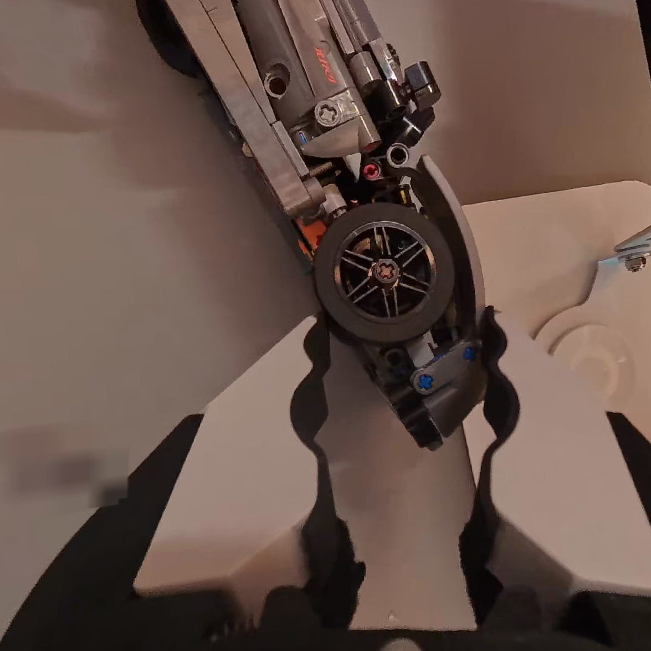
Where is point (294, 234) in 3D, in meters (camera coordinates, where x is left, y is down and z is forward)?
(0.013, -0.048, 0.254)

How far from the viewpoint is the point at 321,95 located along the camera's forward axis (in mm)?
135

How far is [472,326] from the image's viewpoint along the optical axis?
13.3 cm

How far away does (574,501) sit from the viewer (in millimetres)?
65

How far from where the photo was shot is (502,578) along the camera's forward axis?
0.067m

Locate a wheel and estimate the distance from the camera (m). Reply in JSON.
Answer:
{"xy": [384, 271], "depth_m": 0.134}

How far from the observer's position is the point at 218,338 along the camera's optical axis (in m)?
0.248

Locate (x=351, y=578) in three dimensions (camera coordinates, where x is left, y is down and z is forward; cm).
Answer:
(-1.7, 14.1, 23.9)

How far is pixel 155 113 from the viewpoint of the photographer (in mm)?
256

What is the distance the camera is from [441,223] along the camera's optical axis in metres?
0.143

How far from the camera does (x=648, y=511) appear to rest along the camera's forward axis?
0.061 metres
